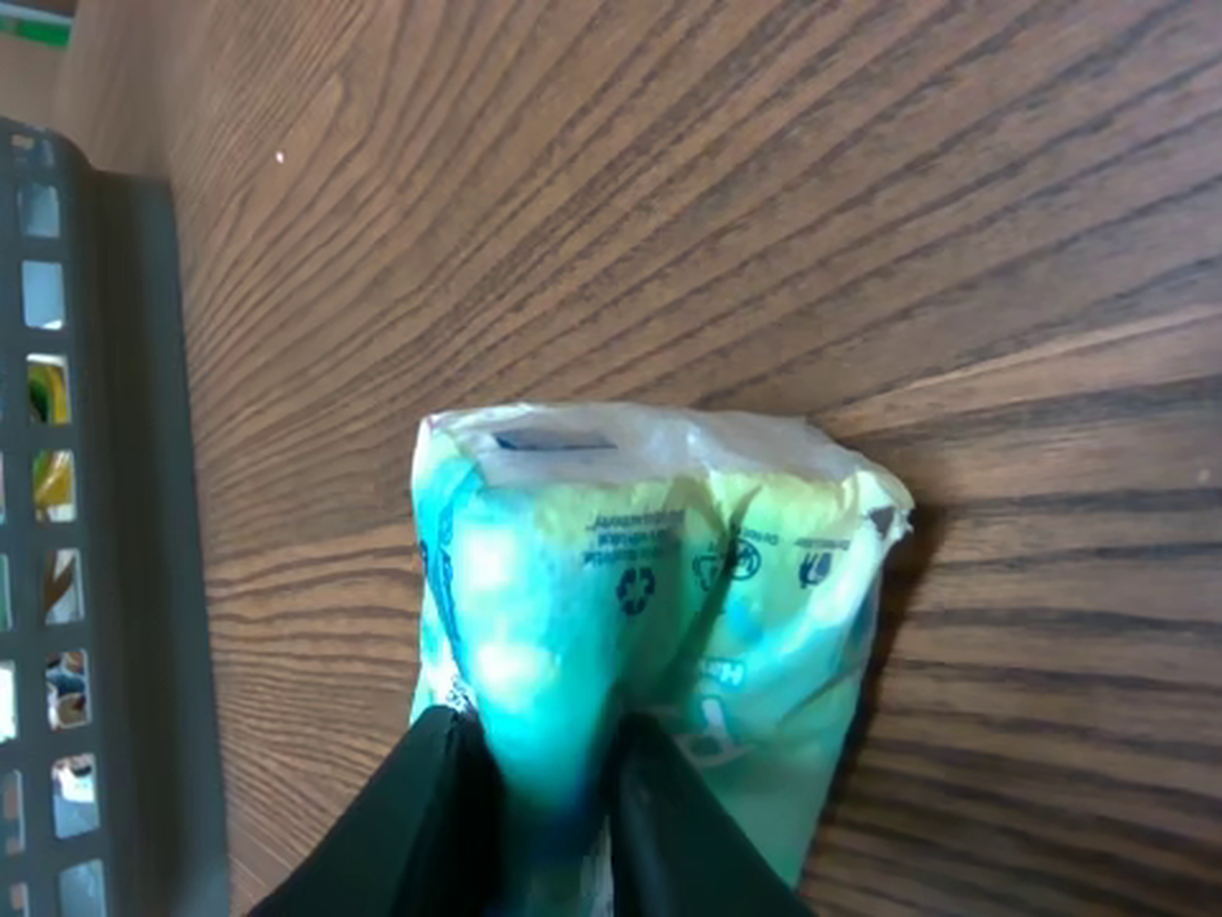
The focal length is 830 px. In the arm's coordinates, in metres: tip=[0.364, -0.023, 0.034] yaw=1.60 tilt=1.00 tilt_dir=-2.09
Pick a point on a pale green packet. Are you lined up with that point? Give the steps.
Pale green packet: at (655, 538)
Going straight down, the gripper lands at: (747, 697)
Gap right in the picture ≈ 0.018 m (measured in the arm's xy plane; from this camera angle, the point appears left of the landing spot)
Gap up in the picture ≈ 0.026 m
Picture right, in the arm's axes = (cos(yaw), sin(yaw)) = (cos(1.60), sin(1.60)) = (-0.029, 1.000)
Picture up, in the arm's axes = (-sin(yaw), cos(yaw)) = (-1.000, -0.029)
Move = gap right × picture right + gap up × picture up = 0.018 × (-0.029, 1.000) + 0.026 × (-1.000, -0.029) = (-0.027, 0.017) m
Target = tip + move = (0.364, -0.023) + (-0.027, 0.017) = (0.337, -0.006) m
Length of the move = √((-0.027)² + 0.017²) = 0.032 m
Lined up (within 0.02 m)? 0.032 ≥ 0.02, so no
